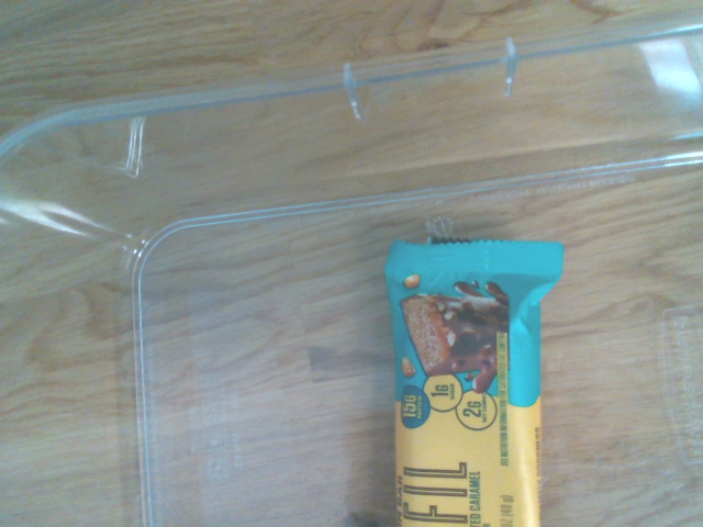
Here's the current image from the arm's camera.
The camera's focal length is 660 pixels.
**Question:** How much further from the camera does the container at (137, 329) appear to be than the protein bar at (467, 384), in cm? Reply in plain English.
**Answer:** The container at (137, 329) sits 3.6 cm further back.

